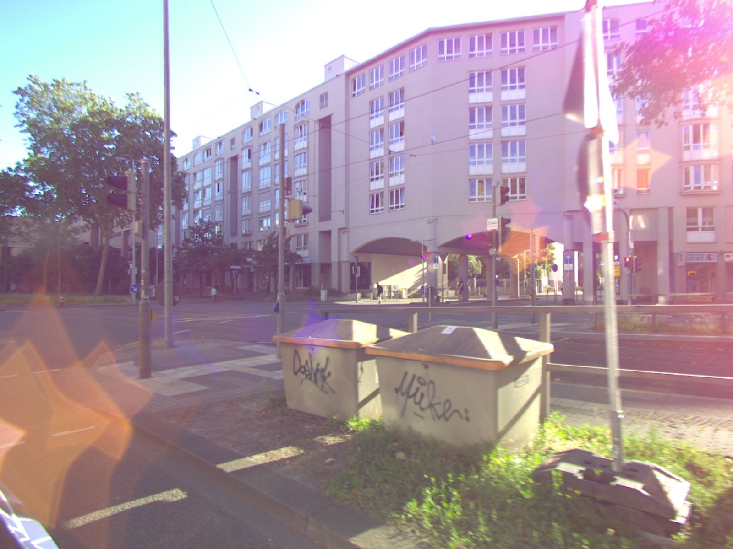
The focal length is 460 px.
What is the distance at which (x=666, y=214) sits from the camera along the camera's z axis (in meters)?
31.1

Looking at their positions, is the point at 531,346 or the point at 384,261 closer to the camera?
the point at 531,346

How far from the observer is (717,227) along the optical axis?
3051 cm

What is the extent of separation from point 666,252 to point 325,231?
27.7 meters

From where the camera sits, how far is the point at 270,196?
51.0 meters

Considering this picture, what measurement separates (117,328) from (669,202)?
33700 millimetres

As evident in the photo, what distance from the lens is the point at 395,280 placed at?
1815 inches

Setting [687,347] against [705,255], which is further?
[705,255]

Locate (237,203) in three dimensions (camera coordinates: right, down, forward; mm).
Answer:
(-16699, -8878, 58893)

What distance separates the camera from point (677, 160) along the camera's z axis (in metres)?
31.0

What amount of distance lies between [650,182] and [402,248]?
68.5 feet

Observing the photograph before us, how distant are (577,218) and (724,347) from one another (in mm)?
24769

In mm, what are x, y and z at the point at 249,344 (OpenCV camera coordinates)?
(-2808, 1622, 10942)

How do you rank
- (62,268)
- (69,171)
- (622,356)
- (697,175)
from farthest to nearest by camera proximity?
(62,268) > (69,171) > (697,175) > (622,356)

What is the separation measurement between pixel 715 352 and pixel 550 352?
3.34m

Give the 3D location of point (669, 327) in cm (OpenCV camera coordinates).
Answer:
(854, 145, 1290)

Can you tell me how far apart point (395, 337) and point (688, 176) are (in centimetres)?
3192

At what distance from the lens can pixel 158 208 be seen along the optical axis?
39.3 metres

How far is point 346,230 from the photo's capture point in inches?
1653

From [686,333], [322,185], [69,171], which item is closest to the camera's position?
[686,333]

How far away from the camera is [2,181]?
44.4m

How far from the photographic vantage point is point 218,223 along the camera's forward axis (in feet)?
195

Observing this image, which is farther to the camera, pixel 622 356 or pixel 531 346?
pixel 531 346
